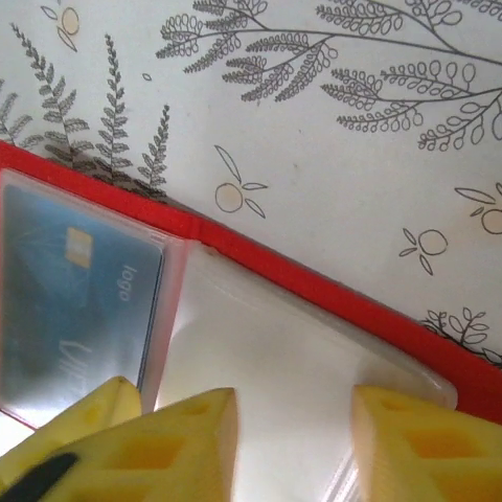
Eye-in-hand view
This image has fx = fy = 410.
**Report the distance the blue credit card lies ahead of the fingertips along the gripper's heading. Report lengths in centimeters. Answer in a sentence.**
Counting only the direction the gripper points, the blue credit card is ahead of the jaw tips by 3.8 cm.

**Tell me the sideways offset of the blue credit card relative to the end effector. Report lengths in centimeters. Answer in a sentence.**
The side-to-side move that centers the gripper on the blue credit card is 6.5 cm left.

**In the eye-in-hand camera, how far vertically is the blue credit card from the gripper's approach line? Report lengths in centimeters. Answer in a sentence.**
In the gripper frame, the vertical correction needed to align with the blue credit card is 1.1 cm up.

